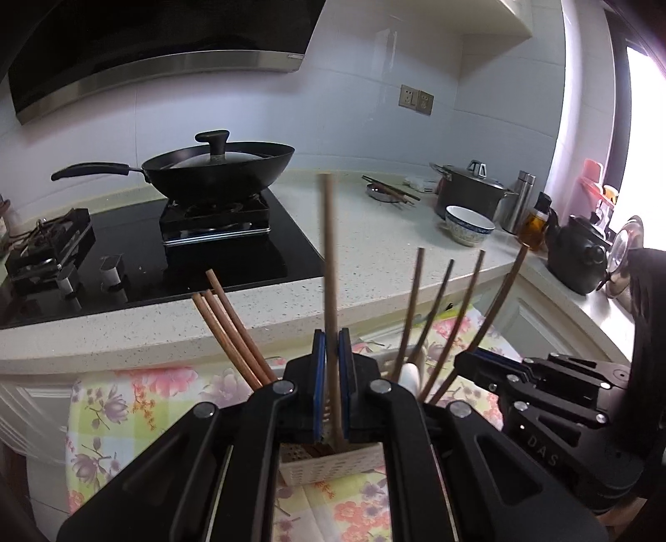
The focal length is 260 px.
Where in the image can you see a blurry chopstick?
(331,267)

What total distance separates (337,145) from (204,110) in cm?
46.2

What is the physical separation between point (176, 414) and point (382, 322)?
0.352 metres

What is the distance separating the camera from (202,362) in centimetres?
32.4

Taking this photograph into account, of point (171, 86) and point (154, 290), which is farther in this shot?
point (171, 86)

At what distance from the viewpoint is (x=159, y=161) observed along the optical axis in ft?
1.356

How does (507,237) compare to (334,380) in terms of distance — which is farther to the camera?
(507,237)

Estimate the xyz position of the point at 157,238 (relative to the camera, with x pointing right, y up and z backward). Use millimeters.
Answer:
(-343, 71, -421)

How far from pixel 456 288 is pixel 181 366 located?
500mm

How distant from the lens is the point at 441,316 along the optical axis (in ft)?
1.681

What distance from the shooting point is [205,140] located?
381 mm

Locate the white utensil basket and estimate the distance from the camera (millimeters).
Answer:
(333, 465), 159 millimeters

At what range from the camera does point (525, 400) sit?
9.1 cm

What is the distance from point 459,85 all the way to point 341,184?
0.751 metres

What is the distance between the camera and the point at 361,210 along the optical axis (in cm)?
65.8

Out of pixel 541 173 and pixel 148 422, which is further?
pixel 541 173

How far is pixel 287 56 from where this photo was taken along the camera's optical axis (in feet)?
1.595

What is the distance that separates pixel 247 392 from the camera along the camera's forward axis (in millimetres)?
311

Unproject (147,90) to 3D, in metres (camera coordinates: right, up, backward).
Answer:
(-0.519, 0.518, -0.440)
